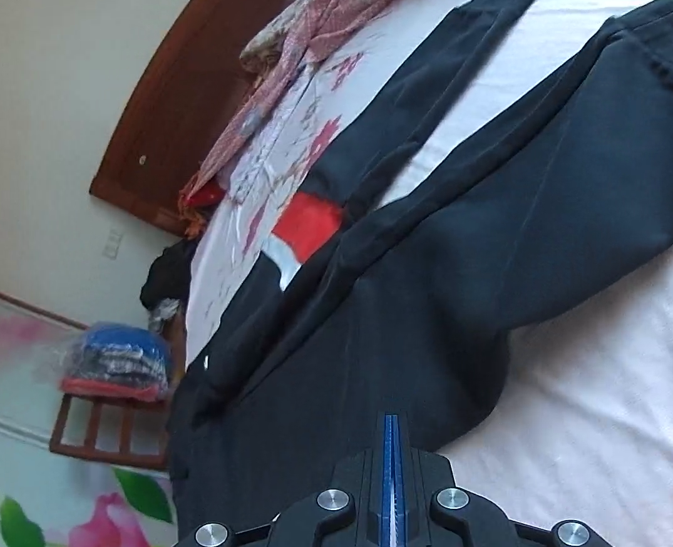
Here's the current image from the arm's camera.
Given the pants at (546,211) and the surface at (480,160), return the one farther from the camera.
the surface at (480,160)
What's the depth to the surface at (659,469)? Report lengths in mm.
96 mm
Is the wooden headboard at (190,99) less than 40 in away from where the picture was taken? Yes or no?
no
